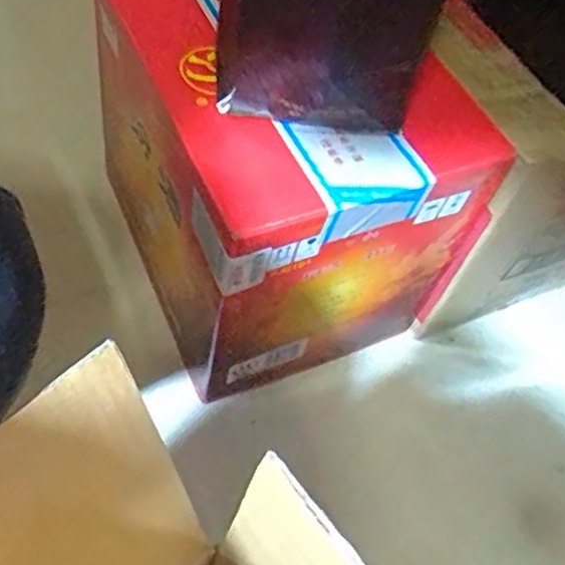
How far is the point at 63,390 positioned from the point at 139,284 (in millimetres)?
502

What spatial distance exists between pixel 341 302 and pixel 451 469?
0.689ft

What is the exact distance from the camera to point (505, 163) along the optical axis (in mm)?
558

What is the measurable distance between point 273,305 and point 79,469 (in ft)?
1.008

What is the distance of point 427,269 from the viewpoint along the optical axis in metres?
0.667

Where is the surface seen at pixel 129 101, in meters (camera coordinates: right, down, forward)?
(-0.138, -0.163, 0.606)

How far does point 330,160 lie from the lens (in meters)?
0.514

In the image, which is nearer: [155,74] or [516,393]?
[155,74]

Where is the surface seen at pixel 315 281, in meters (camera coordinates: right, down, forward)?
(0.026, -0.001, 0.571)

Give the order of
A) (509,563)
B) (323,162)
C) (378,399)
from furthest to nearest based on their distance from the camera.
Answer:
(378,399) > (509,563) > (323,162)

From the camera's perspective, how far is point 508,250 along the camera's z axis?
25.36 inches

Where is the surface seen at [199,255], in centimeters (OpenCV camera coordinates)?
(-6.7, -2.2, 55.1)

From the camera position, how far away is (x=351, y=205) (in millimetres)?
489

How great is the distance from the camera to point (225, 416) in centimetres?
70.7

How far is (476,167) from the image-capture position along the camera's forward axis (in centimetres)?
56.0

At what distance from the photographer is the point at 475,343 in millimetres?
783

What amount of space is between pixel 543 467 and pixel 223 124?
466mm

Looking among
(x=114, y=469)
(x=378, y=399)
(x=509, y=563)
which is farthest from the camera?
(x=378, y=399)

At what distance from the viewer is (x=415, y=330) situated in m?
0.781

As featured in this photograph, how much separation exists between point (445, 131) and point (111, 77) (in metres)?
0.314

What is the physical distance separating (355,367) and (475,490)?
159 mm

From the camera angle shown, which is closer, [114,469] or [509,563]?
[114,469]
